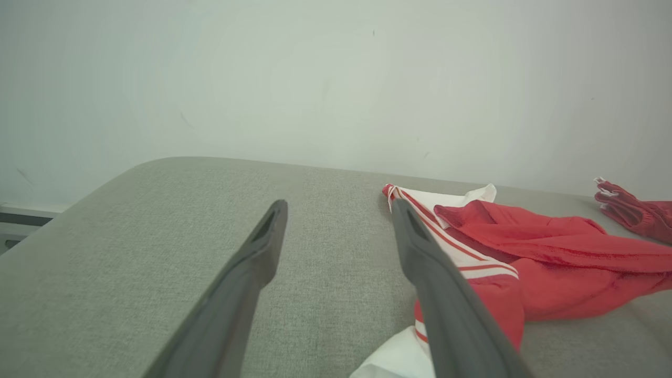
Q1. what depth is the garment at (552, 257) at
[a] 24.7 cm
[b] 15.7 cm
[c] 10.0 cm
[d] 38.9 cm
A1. [a]

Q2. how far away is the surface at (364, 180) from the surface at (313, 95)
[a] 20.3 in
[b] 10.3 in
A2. [b]

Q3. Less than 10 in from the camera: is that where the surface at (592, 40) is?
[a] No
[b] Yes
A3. [a]

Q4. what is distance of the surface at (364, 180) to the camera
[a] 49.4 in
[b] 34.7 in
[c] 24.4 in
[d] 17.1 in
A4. [d]

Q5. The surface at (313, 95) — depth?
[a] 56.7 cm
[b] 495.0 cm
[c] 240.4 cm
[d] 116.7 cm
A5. [a]

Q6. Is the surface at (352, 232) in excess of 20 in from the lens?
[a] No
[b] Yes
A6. [a]

